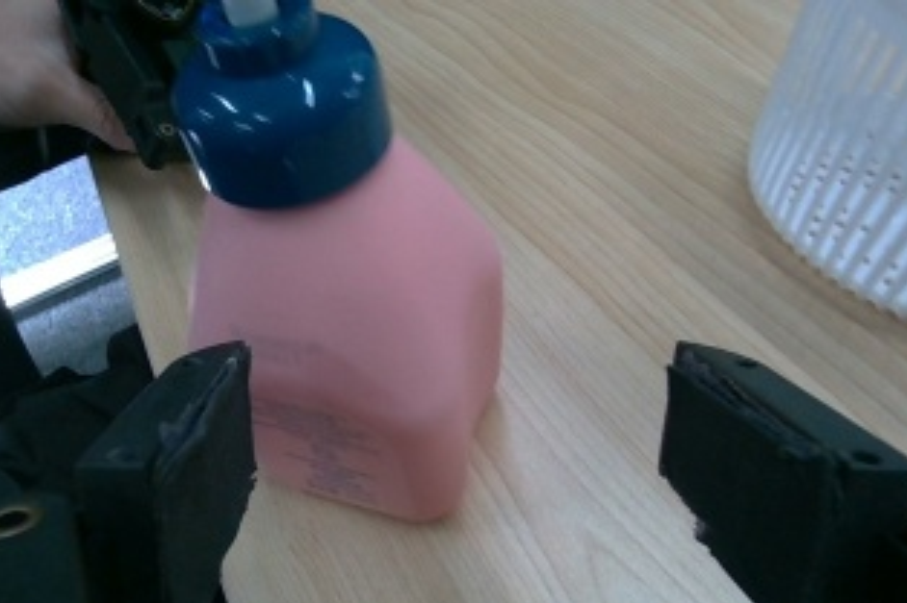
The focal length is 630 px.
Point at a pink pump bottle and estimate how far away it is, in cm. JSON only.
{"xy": [350, 261], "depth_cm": 11.9}
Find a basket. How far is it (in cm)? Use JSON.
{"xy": [882, 151], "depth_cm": 17.7}
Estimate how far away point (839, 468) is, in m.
0.067
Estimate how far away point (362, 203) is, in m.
0.117
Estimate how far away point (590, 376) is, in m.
0.213
